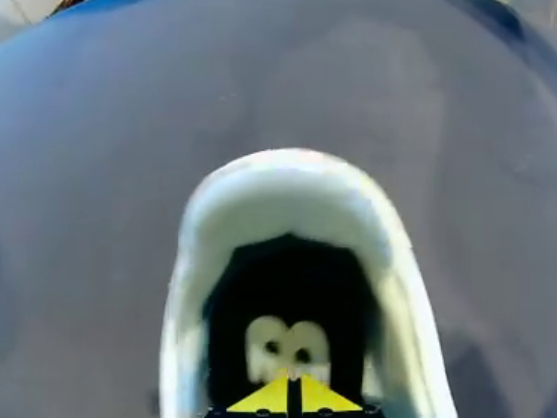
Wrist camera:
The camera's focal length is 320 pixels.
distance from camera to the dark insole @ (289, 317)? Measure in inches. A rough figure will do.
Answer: 4 inches.
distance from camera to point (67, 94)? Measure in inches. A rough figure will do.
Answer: 10 inches.
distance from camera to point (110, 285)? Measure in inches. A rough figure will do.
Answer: 7 inches.
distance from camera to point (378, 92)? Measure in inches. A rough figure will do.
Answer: 9 inches.
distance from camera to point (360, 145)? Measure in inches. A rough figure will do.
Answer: 8 inches.
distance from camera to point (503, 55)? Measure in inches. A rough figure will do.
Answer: 10 inches.
